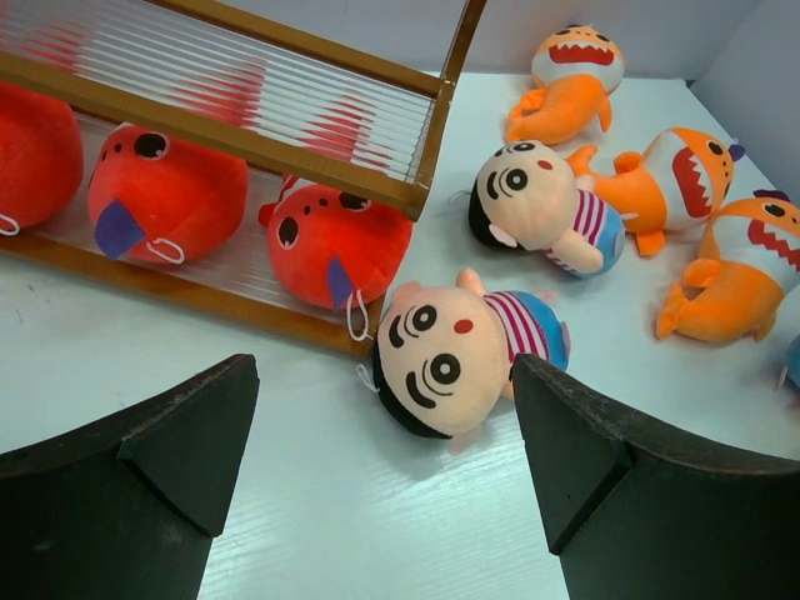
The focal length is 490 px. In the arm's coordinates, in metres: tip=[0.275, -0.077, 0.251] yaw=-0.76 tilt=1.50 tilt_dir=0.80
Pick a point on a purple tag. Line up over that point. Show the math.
Purple tag: at (340, 286)
Spot straight below the gripper: (319, 522)
Offset right in the image ≈ -0.007 m (as if seen from straight overhead; perspective puts the point's pixel right of the landing spot)
Offset up in the image ≈ 0.130 m
Image right, in the arm's axes = (cos(yaw), sin(yaw)) = (cos(-0.76), sin(-0.76)) = (0.725, -0.689)
Image up, in the arm's axes = (-sin(yaw), cos(yaw)) = (0.689, 0.725)
Move = offset right × image right + offset up × image up = -0.007 × (0.725, -0.689) + 0.130 × (0.689, 0.725) = (0.084, 0.099) m
Goal = tip + move = (0.275, -0.077) + (0.084, 0.099) = (0.359, 0.022) m
Distance to move = √(0.084² + 0.099²) = 0.130 m
Lined up already (within 0.02 m)? 0.130 ≥ 0.02, so no
